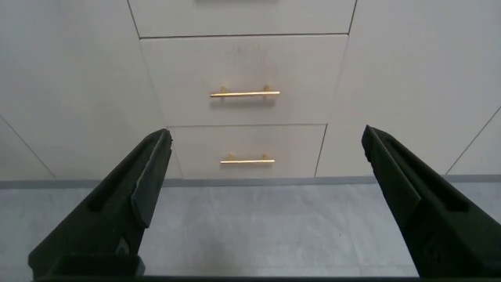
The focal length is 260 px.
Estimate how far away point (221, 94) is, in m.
0.590
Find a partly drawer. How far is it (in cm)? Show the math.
Position in the image: (173, 18)
Edge pixels: (135, 18), (351, 18)
Size in the image = 351 - 135 = 216 px
True size: about 40.9 cm
Depth = focal length * true size / size in the image = 260 * 40.9 / 216 = 49.2 cm
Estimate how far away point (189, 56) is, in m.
0.534
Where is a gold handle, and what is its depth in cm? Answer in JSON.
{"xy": [267, 92], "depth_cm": 59.0}
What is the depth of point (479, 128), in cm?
71.0
